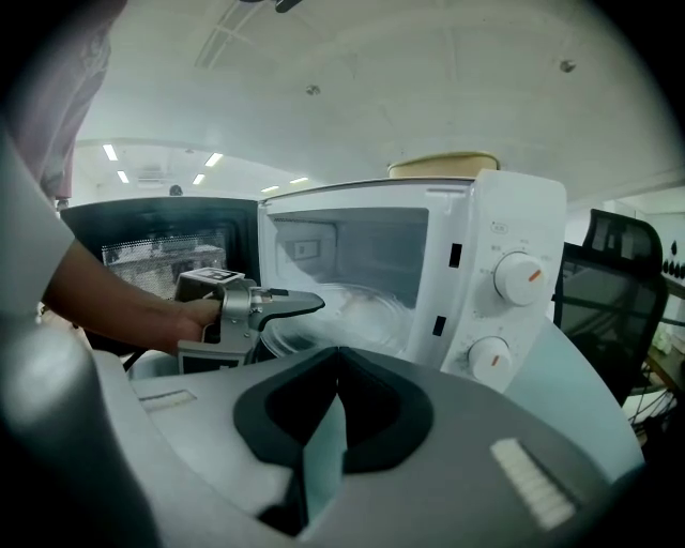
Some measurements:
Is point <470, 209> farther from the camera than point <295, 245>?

no

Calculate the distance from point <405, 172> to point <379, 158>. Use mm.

4262 millimetres

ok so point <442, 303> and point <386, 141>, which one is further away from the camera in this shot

point <386, 141>

